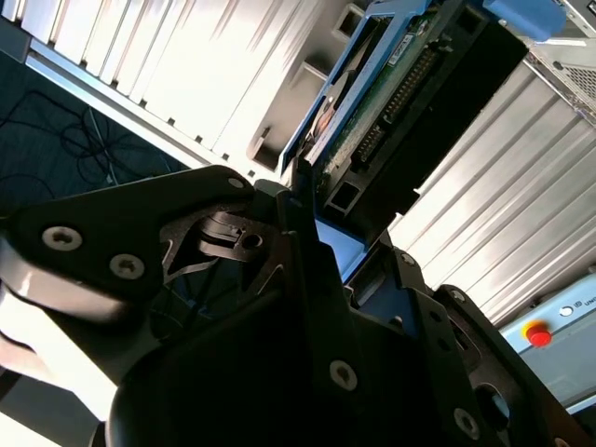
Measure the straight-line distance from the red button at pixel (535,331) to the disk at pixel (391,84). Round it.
54 centimeters
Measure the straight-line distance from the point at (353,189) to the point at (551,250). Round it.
51 centimeters
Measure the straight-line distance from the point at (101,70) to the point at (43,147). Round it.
117 centimeters
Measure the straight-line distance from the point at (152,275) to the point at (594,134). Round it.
54 centimeters
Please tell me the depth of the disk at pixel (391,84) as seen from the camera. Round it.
12 centimeters
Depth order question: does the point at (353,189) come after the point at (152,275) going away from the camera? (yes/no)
Yes
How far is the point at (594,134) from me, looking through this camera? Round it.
44 centimeters
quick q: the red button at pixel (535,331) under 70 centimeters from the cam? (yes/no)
Yes
